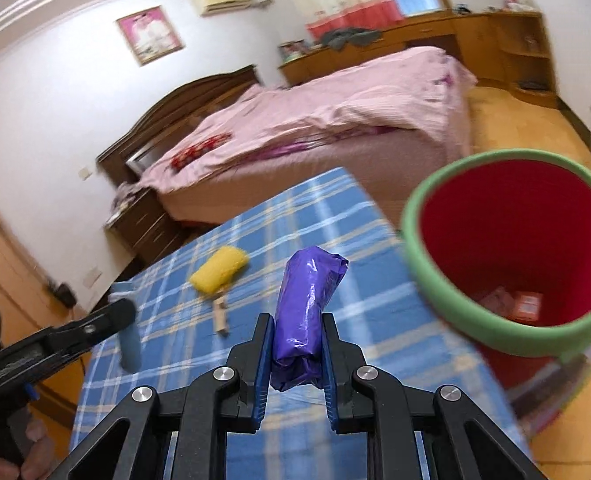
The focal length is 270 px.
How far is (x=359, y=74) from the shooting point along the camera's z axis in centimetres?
150.5

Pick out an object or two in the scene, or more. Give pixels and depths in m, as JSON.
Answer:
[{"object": "crumpled purple bag", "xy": [306, 301], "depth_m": 0.112}, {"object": "desk", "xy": [198, 323], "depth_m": 0.316}, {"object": "red bin", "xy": [519, 345], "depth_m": 0.126}]

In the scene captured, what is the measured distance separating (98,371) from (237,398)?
454 mm

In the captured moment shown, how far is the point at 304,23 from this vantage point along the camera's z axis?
278.2 cm

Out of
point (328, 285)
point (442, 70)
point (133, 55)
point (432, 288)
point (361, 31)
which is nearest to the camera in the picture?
point (328, 285)

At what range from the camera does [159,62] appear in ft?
6.395

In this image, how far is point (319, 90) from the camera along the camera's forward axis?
160.2cm

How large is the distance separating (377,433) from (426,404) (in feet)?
0.075

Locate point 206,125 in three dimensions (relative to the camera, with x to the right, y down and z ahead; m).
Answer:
(-0.764, -0.986, 2.105)

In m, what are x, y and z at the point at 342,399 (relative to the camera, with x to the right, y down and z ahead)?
(0.014, 0.047, 0.070)

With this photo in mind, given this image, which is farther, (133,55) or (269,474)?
(133,55)

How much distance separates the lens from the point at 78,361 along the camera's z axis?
73.7 cm

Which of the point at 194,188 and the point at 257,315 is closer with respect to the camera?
the point at 257,315

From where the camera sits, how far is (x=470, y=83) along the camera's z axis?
4.935ft

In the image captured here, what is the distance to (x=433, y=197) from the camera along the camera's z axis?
26.8 cm

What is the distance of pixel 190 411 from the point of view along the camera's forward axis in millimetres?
60

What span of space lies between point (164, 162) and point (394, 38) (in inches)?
101.99

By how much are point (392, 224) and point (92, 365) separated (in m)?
0.932
